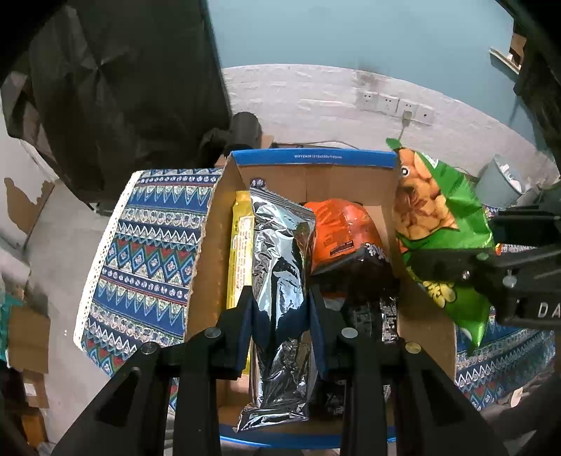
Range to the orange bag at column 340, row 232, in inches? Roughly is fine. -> 9 in
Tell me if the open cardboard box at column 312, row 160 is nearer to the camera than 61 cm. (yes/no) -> yes
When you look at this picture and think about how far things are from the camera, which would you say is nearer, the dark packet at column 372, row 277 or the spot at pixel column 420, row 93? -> the dark packet at column 372, row 277
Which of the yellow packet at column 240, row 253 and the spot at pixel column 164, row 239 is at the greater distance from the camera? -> the spot at pixel column 164, row 239
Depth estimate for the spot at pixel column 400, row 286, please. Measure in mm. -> 239 mm
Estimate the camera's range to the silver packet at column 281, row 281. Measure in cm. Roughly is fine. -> 11 cm
